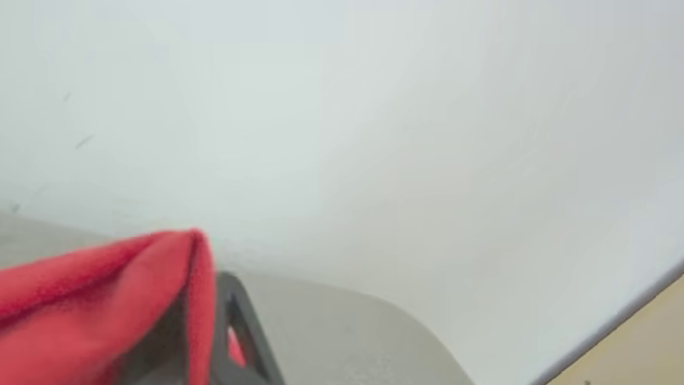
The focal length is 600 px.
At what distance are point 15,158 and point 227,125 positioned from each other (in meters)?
0.198

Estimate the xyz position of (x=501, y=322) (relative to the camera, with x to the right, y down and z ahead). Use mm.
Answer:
(264, 226, 1114)

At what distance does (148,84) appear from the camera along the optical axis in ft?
1.618

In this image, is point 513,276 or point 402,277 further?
point 513,276

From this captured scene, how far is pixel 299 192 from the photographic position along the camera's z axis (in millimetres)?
672

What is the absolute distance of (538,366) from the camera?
1.321 m

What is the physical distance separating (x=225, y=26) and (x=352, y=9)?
12.4cm

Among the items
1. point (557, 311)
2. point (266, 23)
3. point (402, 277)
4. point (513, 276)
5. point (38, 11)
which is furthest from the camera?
point (557, 311)

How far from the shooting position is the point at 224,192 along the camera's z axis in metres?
0.613

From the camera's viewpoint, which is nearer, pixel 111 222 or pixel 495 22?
pixel 111 222

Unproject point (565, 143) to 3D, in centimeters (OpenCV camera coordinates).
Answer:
(27.8, -6.1, 86.8)

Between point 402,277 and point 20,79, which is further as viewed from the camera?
point 402,277

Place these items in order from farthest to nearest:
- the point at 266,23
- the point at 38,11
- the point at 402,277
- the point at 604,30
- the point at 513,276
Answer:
the point at 513,276 > the point at 402,277 > the point at 604,30 > the point at 266,23 > the point at 38,11

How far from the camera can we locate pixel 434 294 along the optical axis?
0.947m

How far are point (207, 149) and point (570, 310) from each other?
88.1 centimetres

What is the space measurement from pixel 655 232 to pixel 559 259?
21.3cm

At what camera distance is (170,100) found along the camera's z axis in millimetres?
514

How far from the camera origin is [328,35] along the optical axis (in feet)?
1.864

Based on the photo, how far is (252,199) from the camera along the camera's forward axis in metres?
0.640

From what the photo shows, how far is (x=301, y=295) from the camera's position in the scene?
0.546 metres

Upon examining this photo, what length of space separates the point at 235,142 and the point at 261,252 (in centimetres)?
16.7

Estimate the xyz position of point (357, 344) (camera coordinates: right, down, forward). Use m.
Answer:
(0.012, 0.134, 0.537)

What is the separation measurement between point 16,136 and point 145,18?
0.476 feet
